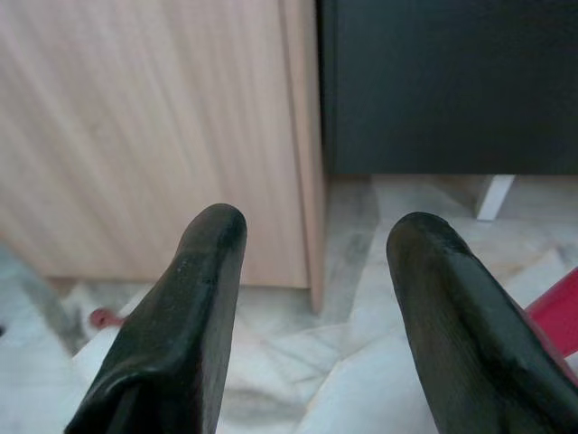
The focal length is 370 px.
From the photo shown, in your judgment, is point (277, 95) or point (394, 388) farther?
point (394, 388)

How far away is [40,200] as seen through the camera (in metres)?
0.58

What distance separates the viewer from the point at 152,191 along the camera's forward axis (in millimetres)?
536

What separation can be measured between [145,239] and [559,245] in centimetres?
88.8

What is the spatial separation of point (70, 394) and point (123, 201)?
0.40 meters

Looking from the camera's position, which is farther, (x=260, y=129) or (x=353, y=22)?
(x=353, y=22)

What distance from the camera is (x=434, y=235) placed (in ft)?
0.28

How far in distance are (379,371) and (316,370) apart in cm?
11.4

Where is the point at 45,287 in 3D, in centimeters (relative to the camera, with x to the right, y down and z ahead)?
(-57.3, 16.8, 85.3)

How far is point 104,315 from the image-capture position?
76.3cm

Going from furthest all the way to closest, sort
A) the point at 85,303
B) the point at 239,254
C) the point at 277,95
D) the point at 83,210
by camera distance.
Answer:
the point at 85,303
the point at 83,210
the point at 277,95
the point at 239,254

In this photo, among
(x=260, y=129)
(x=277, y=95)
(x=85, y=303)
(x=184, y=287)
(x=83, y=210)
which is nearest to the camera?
(x=184, y=287)

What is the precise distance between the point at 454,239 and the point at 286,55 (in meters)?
0.33

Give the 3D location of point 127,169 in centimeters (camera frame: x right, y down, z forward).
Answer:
(-22.7, -6.3, 50.9)

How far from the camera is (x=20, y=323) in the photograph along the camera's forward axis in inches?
31.35

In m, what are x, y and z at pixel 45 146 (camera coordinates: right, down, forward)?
(-0.333, -0.092, 0.495)

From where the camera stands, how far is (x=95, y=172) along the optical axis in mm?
521

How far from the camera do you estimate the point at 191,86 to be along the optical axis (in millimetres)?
404

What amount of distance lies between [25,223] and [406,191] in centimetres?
84.8

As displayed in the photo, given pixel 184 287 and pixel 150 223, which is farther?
pixel 150 223

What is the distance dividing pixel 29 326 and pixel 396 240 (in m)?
0.94

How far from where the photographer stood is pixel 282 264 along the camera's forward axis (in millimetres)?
635

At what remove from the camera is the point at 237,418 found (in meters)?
0.62
